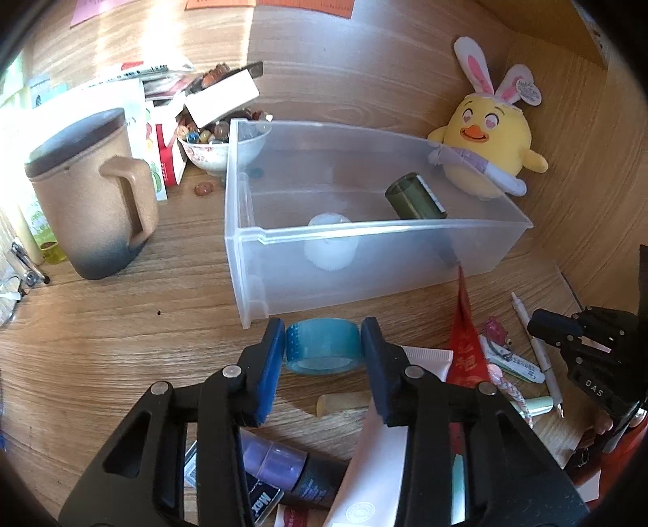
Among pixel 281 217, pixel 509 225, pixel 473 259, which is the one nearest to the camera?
pixel 509 225

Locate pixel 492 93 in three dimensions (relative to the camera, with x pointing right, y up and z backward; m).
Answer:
(0.281, 0.280, -0.268)

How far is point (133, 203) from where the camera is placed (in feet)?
0.44

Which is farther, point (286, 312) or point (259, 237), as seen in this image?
point (286, 312)

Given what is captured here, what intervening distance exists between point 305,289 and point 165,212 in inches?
6.82

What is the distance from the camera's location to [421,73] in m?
0.29

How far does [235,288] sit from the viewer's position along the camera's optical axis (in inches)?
4.55

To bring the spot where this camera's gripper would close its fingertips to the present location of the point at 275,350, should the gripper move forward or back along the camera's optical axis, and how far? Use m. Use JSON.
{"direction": "back", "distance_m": 0.036}

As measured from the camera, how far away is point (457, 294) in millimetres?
200

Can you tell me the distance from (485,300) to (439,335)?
7.7 centimetres

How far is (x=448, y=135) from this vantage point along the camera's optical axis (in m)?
0.33

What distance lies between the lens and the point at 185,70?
17.0 cm

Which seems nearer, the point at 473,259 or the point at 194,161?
the point at 473,259

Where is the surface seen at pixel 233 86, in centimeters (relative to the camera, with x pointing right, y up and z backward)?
(-9.1, 17.7, -19.3)

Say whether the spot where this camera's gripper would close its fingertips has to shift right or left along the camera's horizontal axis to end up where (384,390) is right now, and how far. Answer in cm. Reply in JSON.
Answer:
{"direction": "right", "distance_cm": 2.0}

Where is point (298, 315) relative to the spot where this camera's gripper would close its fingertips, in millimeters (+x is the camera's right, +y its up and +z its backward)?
(-17, -1, -31)

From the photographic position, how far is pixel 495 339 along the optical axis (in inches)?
6.64

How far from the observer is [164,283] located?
0.16 meters

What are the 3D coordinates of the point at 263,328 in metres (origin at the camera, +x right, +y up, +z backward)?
(-0.039, -0.042, -0.152)

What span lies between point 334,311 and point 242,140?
0.18m

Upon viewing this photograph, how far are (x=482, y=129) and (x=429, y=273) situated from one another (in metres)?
0.27

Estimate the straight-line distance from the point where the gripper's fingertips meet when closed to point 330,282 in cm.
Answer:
2.7

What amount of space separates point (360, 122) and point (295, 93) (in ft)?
0.37

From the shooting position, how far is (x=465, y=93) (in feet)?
1.05

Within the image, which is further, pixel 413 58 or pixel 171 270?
pixel 413 58

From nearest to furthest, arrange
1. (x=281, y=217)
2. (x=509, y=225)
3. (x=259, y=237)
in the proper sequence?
(x=259, y=237) < (x=509, y=225) < (x=281, y=217)
